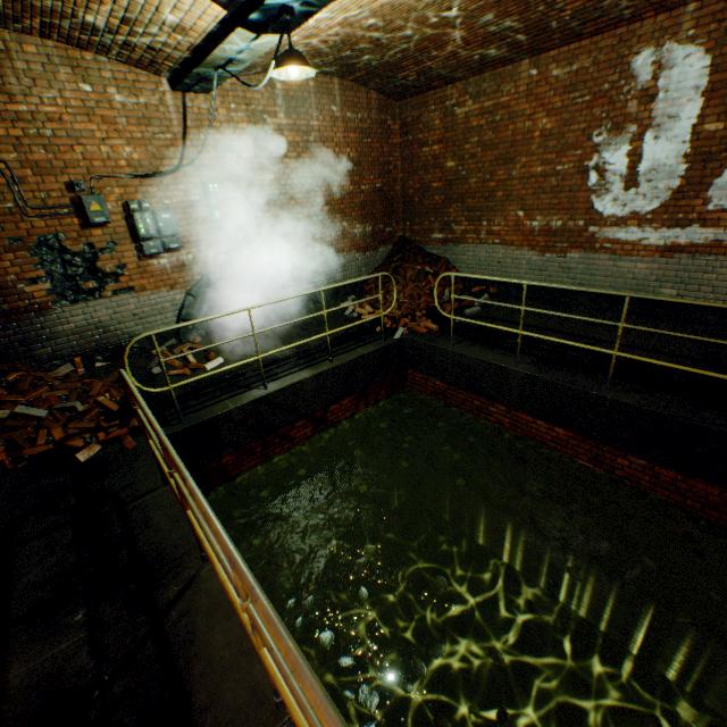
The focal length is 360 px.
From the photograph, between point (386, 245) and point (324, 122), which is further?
point (386, 245)

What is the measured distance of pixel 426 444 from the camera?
7980mm

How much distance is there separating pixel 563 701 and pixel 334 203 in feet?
32.3

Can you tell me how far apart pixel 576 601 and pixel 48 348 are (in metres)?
9.51

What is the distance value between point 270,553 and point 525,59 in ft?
31.6

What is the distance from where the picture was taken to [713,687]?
4.95 m

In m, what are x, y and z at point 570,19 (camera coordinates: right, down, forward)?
(2.89, -4.80, 5.07)

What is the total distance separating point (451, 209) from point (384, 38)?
3.41m

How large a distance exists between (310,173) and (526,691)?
10.1 metres

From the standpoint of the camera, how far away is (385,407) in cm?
752

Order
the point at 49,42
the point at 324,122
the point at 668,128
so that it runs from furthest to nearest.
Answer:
the point at 324,122
the point at 668,128
the point at 49,42

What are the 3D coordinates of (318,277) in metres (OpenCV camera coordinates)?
(-1.02, -1.94, 8.24)

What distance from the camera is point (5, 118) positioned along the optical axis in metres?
4.61

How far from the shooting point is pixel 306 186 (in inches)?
294

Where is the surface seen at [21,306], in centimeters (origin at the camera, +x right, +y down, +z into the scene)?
(-488, -82, 518)

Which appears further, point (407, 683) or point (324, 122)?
point (324, 122)

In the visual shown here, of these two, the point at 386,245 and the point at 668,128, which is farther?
the point at 386,245

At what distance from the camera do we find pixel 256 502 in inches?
237

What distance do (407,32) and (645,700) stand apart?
10600 mm

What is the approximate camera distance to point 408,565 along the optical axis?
7.94 metres

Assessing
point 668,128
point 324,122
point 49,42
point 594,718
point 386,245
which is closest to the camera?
point 49,42

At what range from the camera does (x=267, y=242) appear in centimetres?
725

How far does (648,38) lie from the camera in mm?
4973
